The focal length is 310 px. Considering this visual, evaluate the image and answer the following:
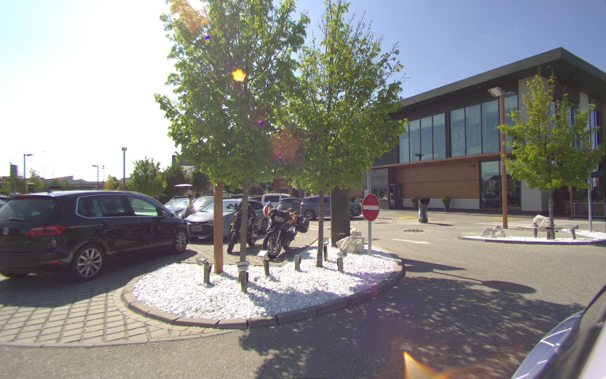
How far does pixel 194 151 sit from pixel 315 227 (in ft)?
41.5

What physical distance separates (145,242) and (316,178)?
413 centimetres

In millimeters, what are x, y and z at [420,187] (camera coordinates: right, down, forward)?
(10690, 100, 27599)

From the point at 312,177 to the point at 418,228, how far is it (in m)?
10.9

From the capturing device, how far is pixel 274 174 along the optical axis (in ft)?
17.6

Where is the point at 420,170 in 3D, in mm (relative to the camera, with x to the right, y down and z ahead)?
(10659, -1282, 27415)

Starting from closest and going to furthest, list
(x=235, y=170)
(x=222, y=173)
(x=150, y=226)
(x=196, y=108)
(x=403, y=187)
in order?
(x=196, y=108) < (x=235, y=170) < (x=222, y=173) < (x=150, y=226) < (x=403, y=187)

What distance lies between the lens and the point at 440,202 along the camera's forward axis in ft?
84.4

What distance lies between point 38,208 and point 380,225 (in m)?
14.0

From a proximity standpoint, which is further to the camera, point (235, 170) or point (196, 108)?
point (235, 170)

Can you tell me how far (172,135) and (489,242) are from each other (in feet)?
30.4

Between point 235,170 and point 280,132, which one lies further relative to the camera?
point 280,132

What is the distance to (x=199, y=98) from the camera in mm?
3913

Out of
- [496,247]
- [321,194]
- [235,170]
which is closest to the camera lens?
[235,170]

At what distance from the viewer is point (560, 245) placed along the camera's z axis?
28.1 ft

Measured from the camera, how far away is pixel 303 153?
521 cm

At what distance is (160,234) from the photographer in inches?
284

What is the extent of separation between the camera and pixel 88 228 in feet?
18.0

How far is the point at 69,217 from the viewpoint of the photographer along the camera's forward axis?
523 centimetres

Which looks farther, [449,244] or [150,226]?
[449,244]

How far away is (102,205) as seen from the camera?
588 cm

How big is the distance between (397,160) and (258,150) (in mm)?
27400

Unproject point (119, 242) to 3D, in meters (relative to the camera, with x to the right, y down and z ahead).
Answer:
(-3.51, 1.06, 6.13)
